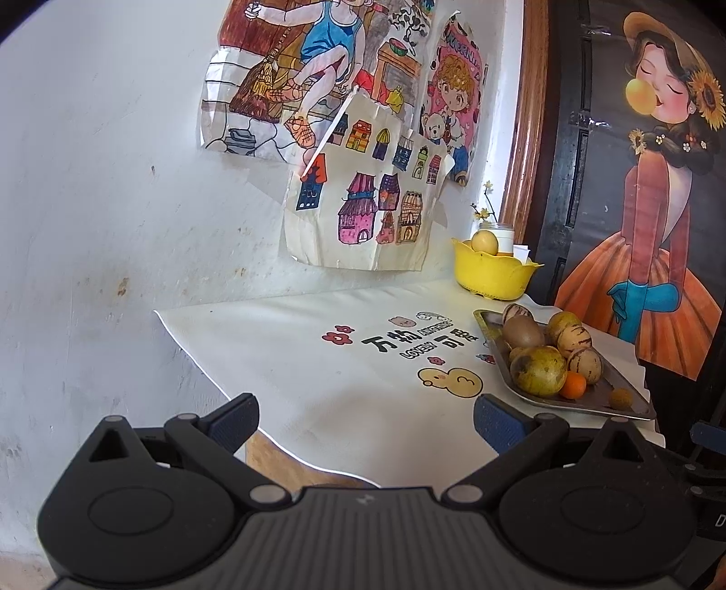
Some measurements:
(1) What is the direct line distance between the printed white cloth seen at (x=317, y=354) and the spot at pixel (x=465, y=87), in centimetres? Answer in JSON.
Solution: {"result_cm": 67.2}
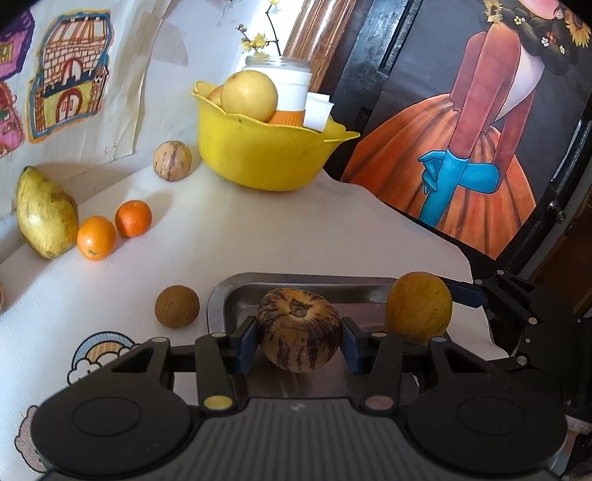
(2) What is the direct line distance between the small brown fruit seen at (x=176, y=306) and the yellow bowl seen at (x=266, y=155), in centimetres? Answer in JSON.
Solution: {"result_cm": 18.1}
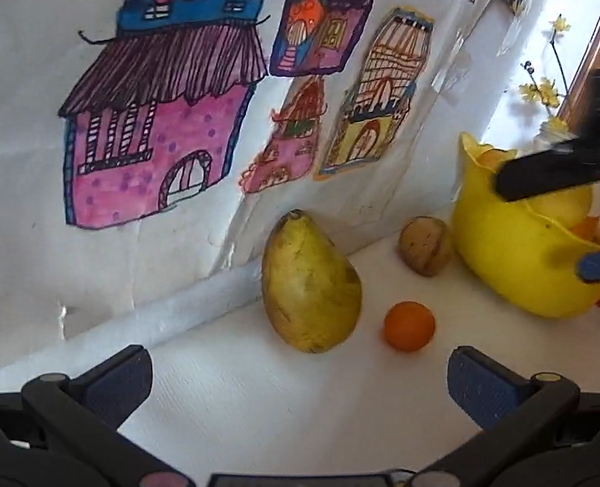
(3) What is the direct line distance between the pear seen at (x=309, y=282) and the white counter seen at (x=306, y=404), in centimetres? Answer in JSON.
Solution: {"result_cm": 6.0}
